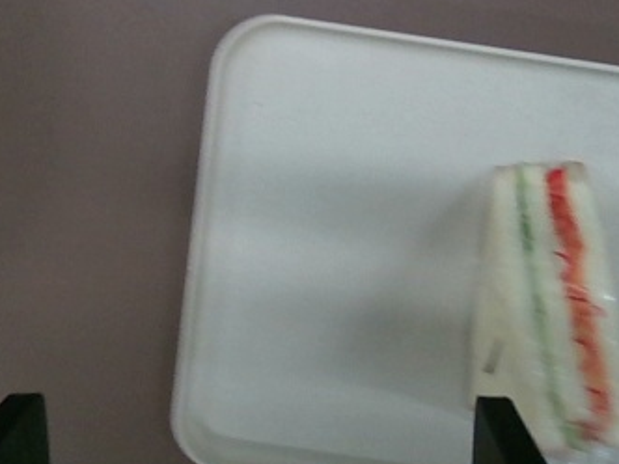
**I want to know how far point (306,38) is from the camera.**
Looks like 37.4 centimetres.

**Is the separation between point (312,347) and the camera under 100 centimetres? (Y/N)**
Y

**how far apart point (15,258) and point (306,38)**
Around 20.8 centimetres, point to point.

